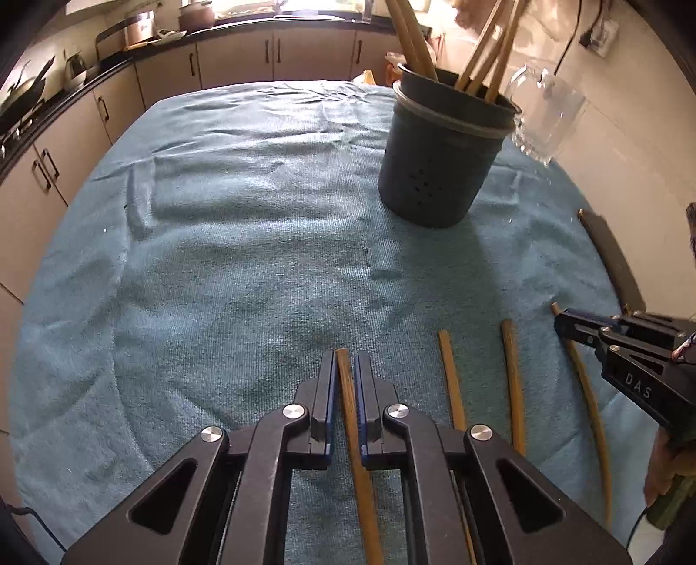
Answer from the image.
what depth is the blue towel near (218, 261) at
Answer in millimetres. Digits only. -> 150
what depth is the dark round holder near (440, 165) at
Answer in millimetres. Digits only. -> 142
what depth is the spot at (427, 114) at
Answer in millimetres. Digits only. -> 118
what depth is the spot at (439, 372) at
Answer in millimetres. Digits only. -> 135
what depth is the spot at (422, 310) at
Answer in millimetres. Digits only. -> 153
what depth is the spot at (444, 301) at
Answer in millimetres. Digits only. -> 158
